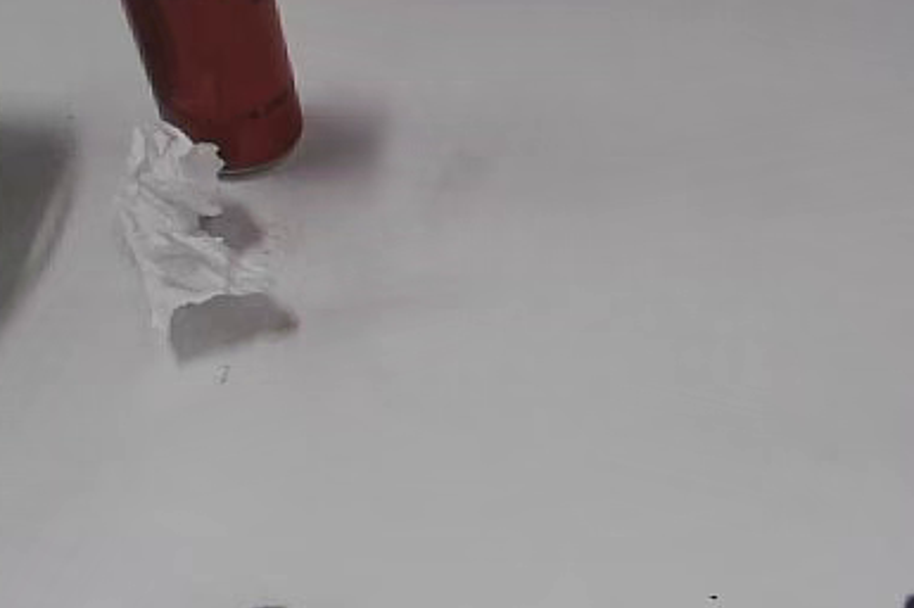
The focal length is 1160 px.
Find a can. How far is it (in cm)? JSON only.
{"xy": [210, 36], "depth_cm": 47.8}
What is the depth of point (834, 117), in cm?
54.7
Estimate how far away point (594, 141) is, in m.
0.540
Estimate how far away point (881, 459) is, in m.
0.414
